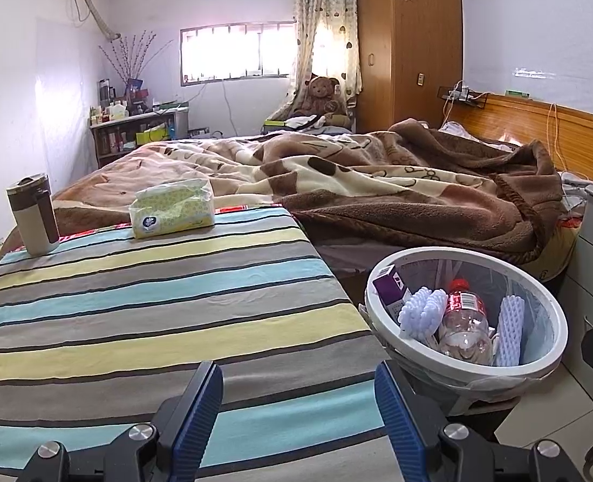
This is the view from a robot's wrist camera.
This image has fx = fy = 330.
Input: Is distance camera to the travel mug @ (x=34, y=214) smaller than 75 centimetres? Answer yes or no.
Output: Yes
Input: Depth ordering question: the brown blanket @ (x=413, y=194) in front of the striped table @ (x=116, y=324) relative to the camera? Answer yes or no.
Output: No
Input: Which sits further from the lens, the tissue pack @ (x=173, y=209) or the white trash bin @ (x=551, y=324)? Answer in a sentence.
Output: Of the white trash bin @ (x=551, y=324) and the tissue pack @ (x=173, y=209), the camera is farther from the tissue pack.
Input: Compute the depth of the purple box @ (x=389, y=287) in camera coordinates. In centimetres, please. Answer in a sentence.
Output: Measured from the camera, the purple box @ (x=389, y=287) is 32.2 centimetres away.
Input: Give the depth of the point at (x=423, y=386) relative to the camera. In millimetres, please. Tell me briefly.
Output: The point at (x=423, y=386) is at a depth of 250 millimetres.
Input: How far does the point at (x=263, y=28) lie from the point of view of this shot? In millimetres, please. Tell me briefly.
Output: The point at (x=263, y=28) sits 2355 millimetres from the camera.
